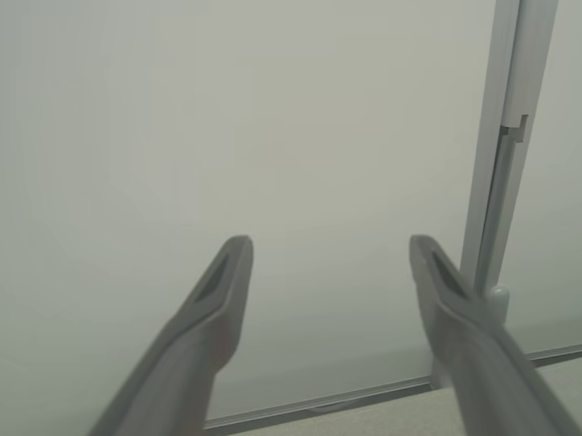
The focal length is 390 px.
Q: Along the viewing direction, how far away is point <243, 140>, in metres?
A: 0.400 metres.
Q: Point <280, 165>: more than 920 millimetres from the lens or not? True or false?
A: False.
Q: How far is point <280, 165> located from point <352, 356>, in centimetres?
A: 30.6 centimetres.
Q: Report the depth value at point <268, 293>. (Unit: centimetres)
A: 48.7 centimetres.
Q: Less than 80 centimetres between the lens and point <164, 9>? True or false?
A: True.
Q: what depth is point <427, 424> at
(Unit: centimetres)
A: 27.1 centimetres.
